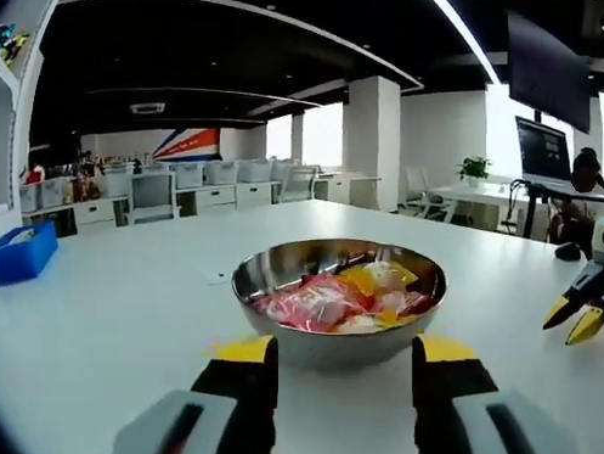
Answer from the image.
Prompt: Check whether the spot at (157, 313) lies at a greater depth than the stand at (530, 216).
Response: No

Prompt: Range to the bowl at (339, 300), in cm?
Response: 20.6 cm

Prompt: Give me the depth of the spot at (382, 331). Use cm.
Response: 14.5 cm

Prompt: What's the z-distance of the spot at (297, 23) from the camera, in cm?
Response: 234.1 cm

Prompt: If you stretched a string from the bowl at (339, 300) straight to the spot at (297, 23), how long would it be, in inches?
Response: 127.7 in

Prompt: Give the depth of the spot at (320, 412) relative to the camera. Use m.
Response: 0.171 m

